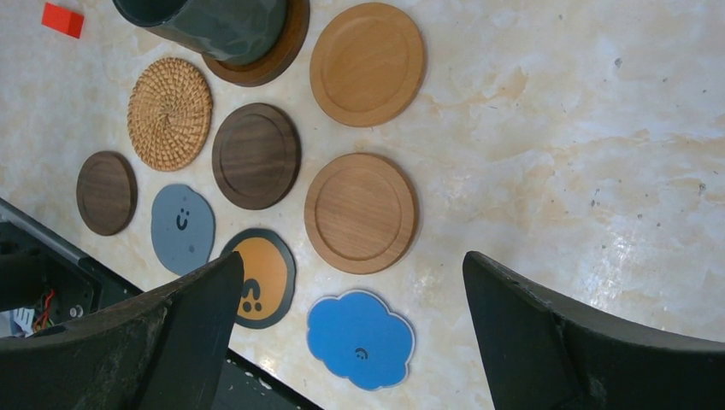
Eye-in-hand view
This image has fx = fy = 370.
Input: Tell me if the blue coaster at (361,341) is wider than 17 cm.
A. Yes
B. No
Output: B.
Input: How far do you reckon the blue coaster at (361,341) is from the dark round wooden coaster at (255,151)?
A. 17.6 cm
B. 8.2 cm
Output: A.
